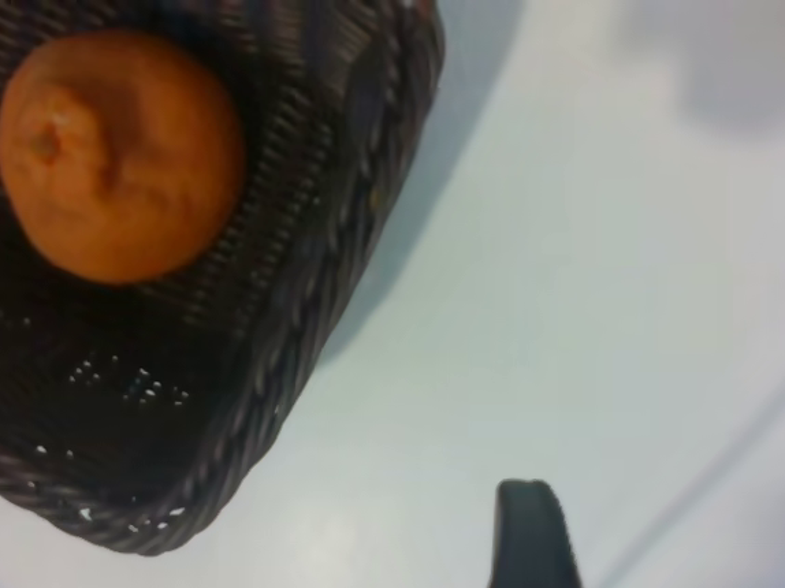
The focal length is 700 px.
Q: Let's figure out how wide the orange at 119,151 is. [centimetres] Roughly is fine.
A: 8 cm
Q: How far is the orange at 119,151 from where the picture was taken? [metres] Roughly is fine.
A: 0.22 m
